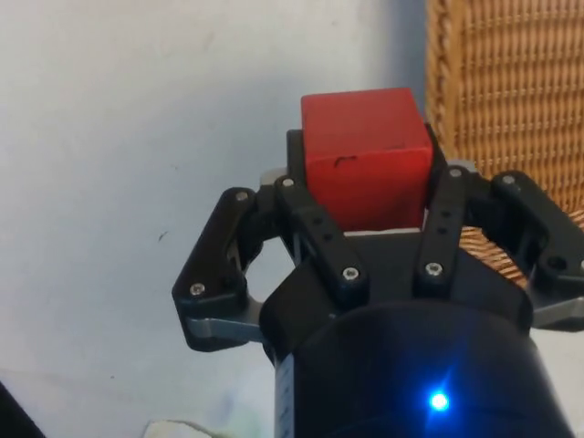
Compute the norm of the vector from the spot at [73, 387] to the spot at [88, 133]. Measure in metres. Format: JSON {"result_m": 0.328}
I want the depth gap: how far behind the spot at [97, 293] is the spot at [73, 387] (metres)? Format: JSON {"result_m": 0.094}
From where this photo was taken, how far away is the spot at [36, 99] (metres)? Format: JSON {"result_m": 0.390}
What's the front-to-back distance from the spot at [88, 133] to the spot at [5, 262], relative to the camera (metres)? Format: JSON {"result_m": 0.081}
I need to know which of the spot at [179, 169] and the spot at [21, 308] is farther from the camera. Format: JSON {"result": "spot at [21, 308]"}
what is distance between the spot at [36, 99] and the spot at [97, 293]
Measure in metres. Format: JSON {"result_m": 0.195}
